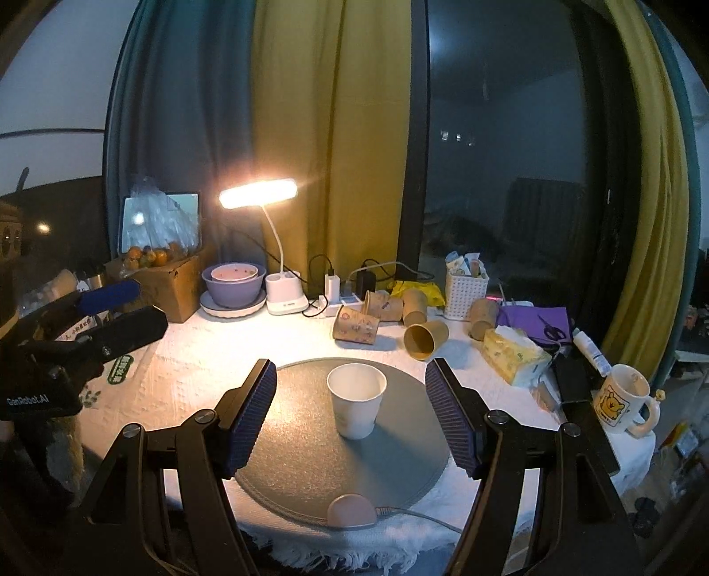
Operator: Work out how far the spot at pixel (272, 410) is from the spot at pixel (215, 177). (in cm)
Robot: Estimated: 61.1 cm.
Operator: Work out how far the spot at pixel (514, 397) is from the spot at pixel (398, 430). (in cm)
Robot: Estimated: 21.7 cm.
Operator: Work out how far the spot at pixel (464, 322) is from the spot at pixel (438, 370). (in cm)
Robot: Estimated: 58.4 cm.
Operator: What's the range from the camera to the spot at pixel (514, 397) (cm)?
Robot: Its depth is about 37.4 cm.
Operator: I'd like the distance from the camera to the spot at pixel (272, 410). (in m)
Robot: 0.357 m from the camera.
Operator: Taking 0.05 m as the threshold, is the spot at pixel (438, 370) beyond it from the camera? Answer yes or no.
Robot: yes
